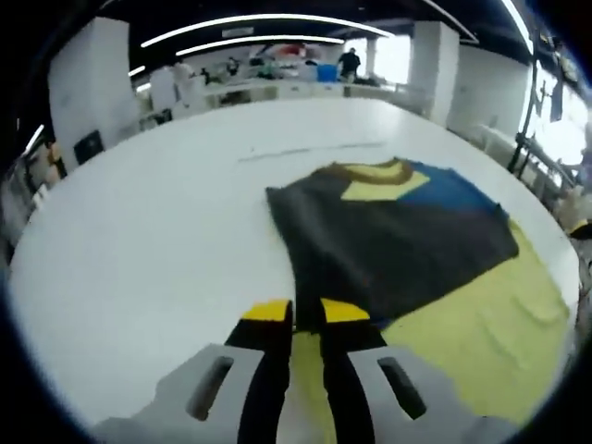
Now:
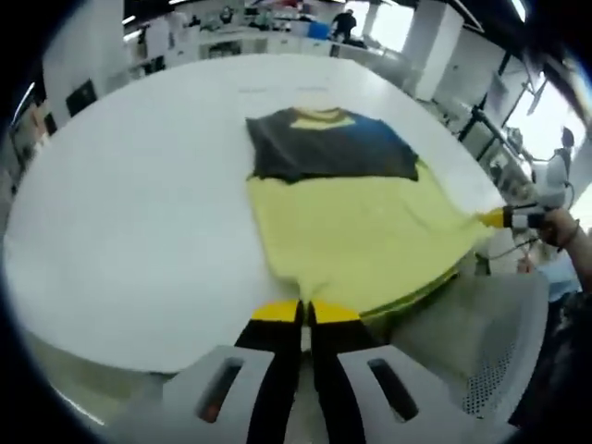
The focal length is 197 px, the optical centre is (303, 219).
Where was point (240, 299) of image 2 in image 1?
out of view
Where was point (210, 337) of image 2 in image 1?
out of view
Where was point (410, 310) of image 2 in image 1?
out of view
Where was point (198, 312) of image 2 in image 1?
out of view
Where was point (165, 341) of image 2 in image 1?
out of view
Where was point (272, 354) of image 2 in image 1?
on the gripper
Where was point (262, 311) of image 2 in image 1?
on the gripper
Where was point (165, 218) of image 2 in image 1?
out of view
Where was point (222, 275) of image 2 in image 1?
out of view
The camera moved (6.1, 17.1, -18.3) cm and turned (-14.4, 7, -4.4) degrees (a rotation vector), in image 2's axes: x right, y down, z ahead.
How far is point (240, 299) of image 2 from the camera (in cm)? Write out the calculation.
In image 1: out of view, so can't triangulate
Estimated depth ~ 18.0 cm
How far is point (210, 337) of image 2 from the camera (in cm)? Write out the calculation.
In image 1: out of view, so can't triangulate
Estimated depth ~ 15.2 cm
